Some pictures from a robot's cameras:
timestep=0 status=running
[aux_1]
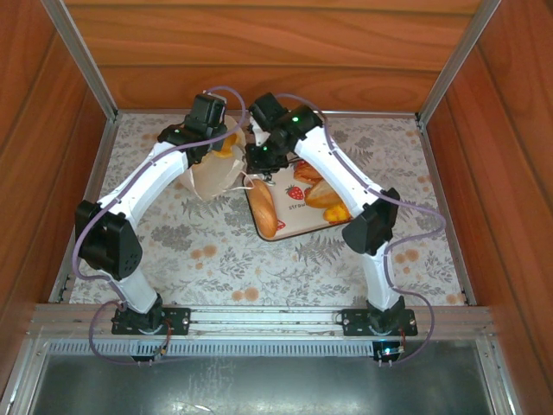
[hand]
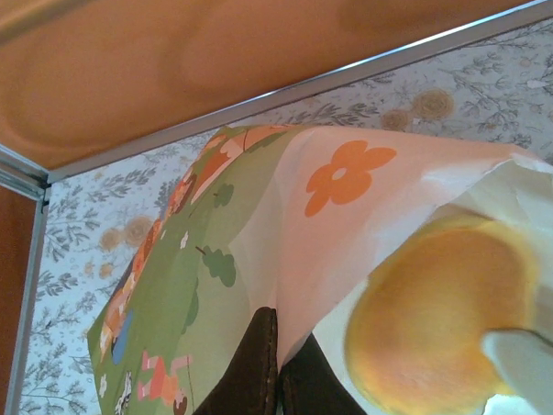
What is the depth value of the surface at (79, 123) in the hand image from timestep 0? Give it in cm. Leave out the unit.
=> 47
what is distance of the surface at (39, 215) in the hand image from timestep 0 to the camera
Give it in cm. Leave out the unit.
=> 52
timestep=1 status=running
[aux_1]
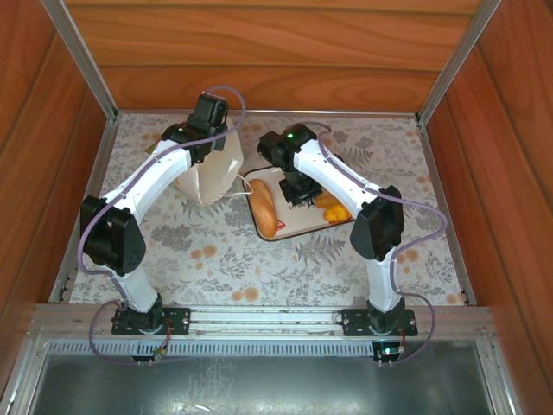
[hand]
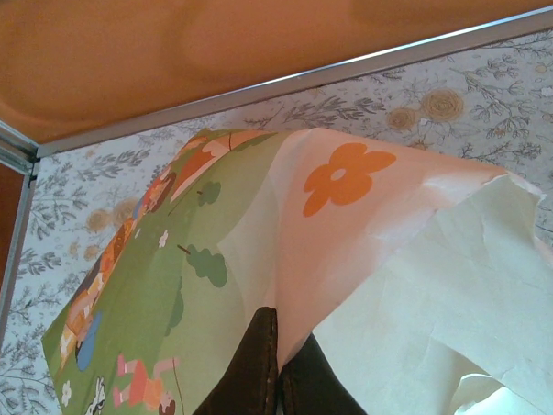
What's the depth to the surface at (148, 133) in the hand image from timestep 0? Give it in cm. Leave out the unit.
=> 50
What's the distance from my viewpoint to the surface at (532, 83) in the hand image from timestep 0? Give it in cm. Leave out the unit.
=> 35
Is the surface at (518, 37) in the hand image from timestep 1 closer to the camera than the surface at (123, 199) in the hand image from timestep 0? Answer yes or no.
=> yes
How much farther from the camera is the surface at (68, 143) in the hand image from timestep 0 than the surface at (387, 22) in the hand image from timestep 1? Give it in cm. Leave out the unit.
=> 11
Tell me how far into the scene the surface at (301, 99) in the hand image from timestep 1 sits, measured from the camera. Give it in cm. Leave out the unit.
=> 40
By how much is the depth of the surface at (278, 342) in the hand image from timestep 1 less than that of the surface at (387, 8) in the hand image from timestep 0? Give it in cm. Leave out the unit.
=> 31
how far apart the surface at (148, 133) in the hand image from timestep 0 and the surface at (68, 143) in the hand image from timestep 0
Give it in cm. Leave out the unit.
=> 11
